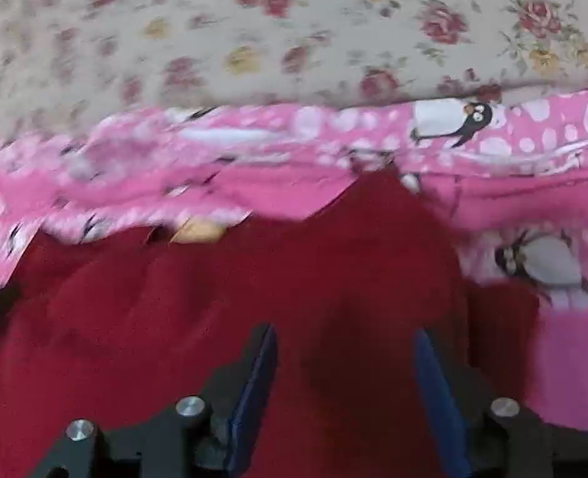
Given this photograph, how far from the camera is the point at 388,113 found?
21.8 centimetres

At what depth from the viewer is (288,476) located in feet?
0.382

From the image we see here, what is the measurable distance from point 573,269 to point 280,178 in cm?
19.6

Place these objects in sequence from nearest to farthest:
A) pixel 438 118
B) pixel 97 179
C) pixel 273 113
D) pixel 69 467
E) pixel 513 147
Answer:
pixel 69 467, pixel 513 147, pixel 438 118, pixel 273 113, pixel 97 179

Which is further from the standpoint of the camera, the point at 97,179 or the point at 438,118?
the point at 97,179

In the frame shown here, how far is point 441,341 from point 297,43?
8.22 inches

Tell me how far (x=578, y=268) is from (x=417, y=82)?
0.471 feet

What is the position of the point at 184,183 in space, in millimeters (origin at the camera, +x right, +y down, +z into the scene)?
(-91, -45, 303)

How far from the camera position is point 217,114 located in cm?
25.5

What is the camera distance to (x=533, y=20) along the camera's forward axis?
0.554ft

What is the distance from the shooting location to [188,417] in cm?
7.7

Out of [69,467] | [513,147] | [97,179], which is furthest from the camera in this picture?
[97,179]

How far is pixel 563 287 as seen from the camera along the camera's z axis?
16.1 cm

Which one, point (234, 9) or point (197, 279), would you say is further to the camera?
point (234, 9)

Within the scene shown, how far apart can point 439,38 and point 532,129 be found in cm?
7.9

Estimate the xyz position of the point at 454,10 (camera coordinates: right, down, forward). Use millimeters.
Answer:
(94, -141, 188)

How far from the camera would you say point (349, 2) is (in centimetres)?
21.3

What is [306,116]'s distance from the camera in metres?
0.232

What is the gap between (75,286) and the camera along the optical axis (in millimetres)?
253

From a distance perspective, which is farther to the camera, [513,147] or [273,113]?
[273,113]

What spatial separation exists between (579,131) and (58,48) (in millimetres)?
481

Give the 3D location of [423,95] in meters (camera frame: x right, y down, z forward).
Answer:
(0.076, -0.086, 0.207)

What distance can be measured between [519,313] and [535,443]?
0.102 meters
